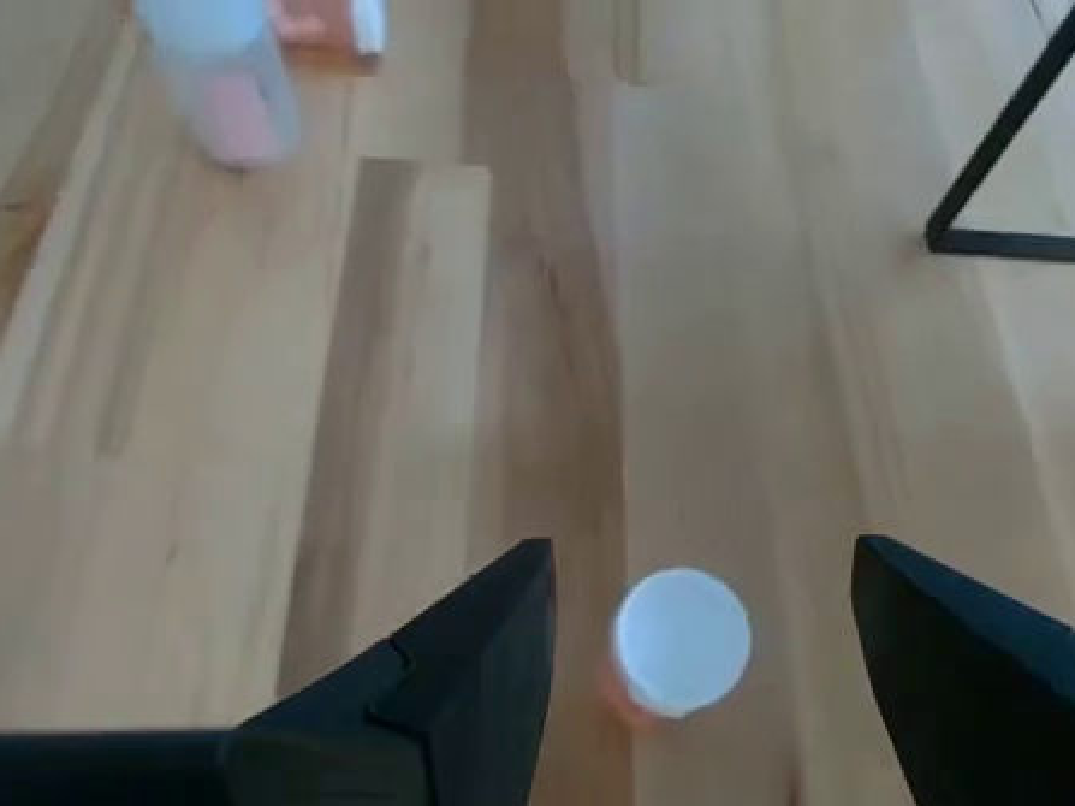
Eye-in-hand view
If the image is read out row by row starting from the top, is the white-capped bottle at [256, 133] reached before the white cap at [684, 626]? Yes
If the image is rotated 180 degrees, which side of the white cap at [684, 626] does the white-capped bottle at [256, 133] end up on: left or right? Right
Suppose each object is pasted where the other one was. Is the white-capped bottle at [256, 133] now to the right or left of the white cap at [684, 626]? Right
